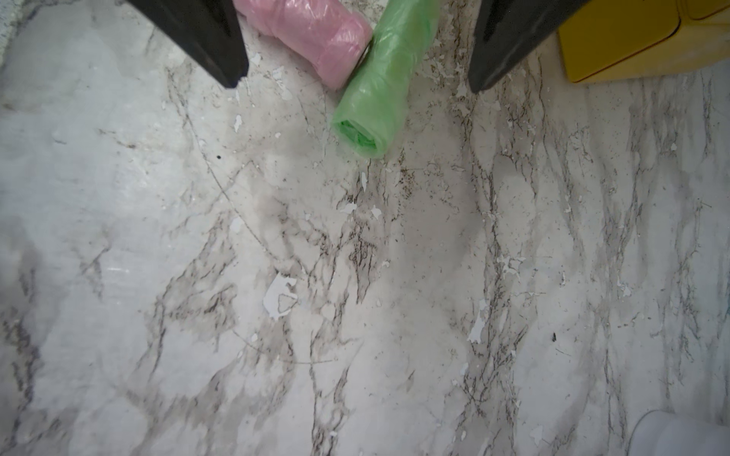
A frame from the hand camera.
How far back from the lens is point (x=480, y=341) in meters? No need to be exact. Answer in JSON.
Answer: {"result_m": 0.20}
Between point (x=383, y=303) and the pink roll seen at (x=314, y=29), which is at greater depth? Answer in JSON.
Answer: {"result": "point (x=383, y=303)"}
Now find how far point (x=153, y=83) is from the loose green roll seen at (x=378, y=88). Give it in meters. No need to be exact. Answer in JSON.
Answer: {"result_m": 0.13}
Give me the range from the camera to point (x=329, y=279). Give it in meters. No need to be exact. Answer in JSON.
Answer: {"result_m": 0.17}
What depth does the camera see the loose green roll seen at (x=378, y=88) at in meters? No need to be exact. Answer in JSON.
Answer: {"result_m": 0.15}
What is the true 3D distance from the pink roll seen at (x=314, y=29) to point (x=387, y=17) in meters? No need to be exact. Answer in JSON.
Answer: {"result_m": 0.05}
